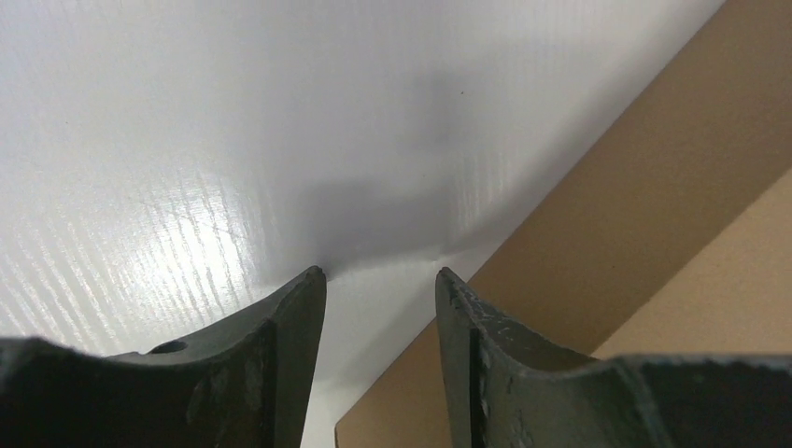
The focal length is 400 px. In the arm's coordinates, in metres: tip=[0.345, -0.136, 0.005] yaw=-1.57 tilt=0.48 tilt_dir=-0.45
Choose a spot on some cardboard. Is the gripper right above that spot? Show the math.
Cardboard: pixel (617, 247)
Spot straight below the gripper: (378, 273)
Error right in the image ≈ 0.061 m
Error up in the image ≈ 0.027 m
Image right, in the arm's axes = (cos(yaw), sin(yaw)) = (cos(-1.57), sin(-1.57)) = (0.001, -1.000)
Image up, in the arm's axes = (-sin(yaw), cos(yaw)) = (1.000, 0.001)
Move = error right × image right + error up × image up = 0.061 × (0.001, -1.000) + 0.027 × (1.000, 0.001) = (0.027, -0.061) m
New position = tip + move = (0.345, -0.136) + (0.027, -0.061) = (0.372, -0.197) m
Length of the move = √(0.027² + (-0.061)²) = 0.067 m
Lined up (within 0.02 m)? 0.067 ≥ 0.02, so no
